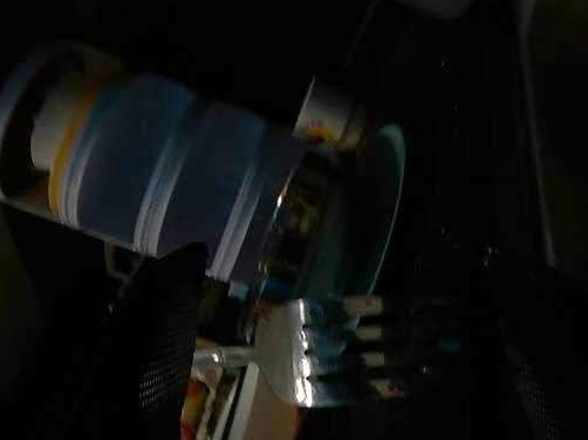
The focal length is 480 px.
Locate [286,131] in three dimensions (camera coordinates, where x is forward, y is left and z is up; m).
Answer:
(0.626, 0.010, 0.119)

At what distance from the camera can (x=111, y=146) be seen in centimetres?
54.5

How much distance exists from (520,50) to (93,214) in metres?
0.48

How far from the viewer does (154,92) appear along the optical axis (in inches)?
23.16

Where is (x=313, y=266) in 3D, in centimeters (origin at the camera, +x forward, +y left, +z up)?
(34.0, -1.4, -3.2)

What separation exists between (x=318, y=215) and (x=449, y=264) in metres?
0.12

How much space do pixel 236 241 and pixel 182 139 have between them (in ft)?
0.45

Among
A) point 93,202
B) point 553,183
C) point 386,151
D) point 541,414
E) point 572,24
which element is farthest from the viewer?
point 93,202

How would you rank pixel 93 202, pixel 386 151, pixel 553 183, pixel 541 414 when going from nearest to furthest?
pixel 541 414 < pixel 553 183 < pixel 386 151 < pixel 93 202

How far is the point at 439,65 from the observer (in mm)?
370

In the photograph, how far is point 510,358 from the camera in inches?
3.58

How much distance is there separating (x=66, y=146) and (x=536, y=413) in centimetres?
56.2

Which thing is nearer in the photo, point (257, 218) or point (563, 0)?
point (563, 0)

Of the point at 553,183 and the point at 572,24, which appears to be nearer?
the point at 553,183

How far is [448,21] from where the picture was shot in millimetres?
389

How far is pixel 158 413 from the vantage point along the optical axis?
76 mm

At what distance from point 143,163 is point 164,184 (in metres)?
0.04

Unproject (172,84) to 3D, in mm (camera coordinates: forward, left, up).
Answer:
(608, 157, 177)

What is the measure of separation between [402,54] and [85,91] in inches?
14.71

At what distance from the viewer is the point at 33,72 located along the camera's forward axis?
54.2cm

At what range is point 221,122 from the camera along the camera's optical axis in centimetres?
59.6

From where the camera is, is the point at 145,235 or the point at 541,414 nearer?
the point at 541,414

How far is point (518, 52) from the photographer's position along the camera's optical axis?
0.31m
